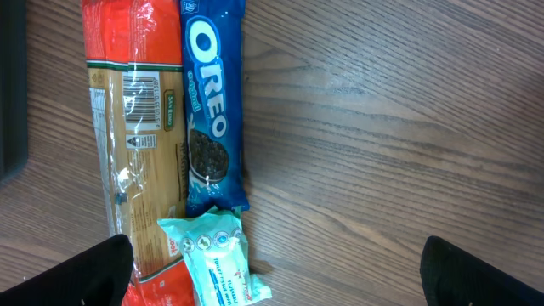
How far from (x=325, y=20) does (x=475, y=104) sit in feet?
0.512

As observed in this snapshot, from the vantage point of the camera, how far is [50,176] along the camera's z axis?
0.274 meters

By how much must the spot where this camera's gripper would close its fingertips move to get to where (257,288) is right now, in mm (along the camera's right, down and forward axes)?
(-16, 103, 184)

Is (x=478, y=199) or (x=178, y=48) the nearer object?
(x=178, y=48)

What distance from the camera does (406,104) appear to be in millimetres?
250

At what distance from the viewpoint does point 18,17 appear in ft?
0.745

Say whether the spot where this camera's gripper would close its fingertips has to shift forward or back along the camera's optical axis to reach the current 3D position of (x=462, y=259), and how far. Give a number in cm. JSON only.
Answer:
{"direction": "back", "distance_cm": 2.3}

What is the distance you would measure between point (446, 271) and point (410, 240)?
0.239 meters

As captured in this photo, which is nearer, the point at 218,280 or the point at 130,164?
the point at 130,164

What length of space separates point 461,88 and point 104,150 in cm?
30.8

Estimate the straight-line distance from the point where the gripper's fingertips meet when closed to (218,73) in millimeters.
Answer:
153

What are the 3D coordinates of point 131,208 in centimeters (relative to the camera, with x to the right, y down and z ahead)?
(-11.6, 4.5, 22.4)

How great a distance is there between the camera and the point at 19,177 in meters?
0.274

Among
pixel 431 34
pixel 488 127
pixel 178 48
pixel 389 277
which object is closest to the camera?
pixel 178 48

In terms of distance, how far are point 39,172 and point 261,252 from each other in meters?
0.238

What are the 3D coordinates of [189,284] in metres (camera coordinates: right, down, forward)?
(-0.085, 0.132, 0.277)

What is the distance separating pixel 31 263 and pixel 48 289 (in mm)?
339

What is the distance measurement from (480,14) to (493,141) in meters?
0.114

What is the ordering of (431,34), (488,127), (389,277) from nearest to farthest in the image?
(431,34) < (488,127) < (389,277)

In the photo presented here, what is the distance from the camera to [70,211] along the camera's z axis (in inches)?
11.17

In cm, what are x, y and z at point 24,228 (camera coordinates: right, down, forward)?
(-26.5, 7.9, 29.1)

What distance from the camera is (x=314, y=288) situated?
1.007 ft

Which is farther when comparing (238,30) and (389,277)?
(389,277)

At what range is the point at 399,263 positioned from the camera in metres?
0.296

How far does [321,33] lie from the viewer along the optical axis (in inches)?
9.24

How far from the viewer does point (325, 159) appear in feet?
0.870

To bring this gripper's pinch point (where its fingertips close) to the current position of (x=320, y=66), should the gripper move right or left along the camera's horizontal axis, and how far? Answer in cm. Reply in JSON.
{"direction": "right", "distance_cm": 4.2}
